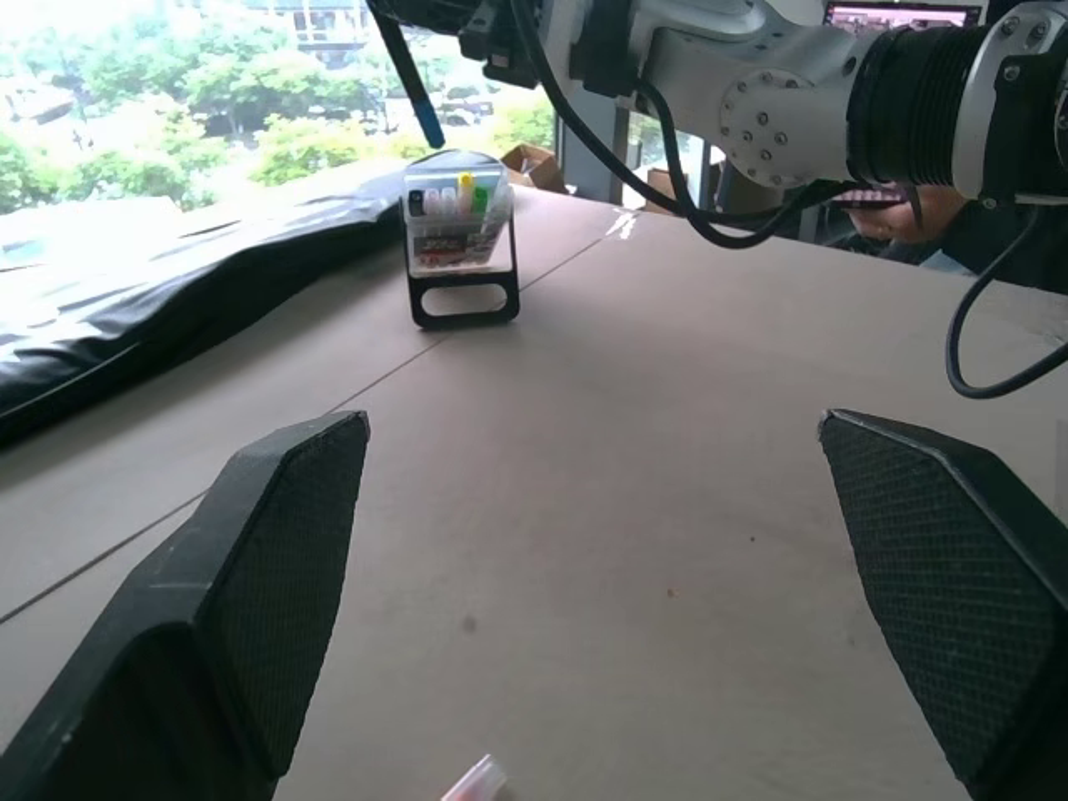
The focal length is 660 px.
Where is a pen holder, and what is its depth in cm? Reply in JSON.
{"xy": [454, 232], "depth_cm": 45.7}
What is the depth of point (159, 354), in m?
0.399
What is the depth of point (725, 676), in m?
0.231
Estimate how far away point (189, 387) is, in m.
0.402
